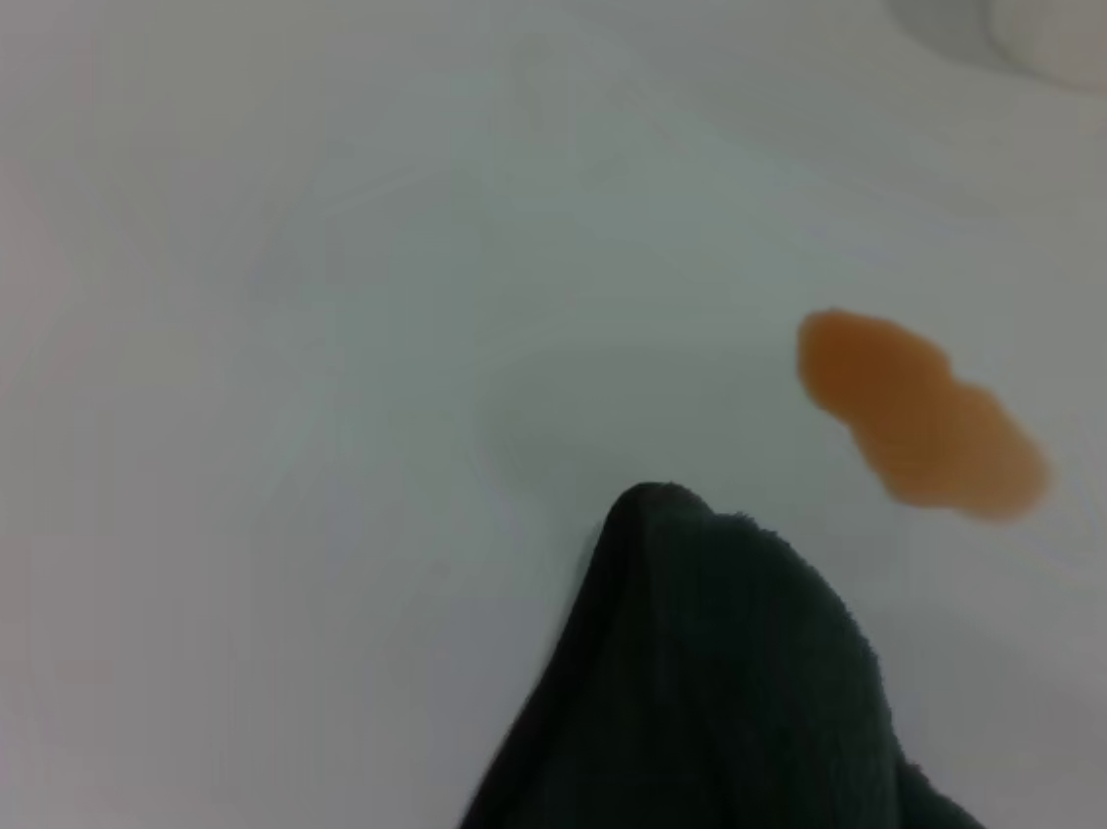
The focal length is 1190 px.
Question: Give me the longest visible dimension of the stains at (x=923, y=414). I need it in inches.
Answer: 2.5 in

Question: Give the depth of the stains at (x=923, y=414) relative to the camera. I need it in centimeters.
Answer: 26.8 cm

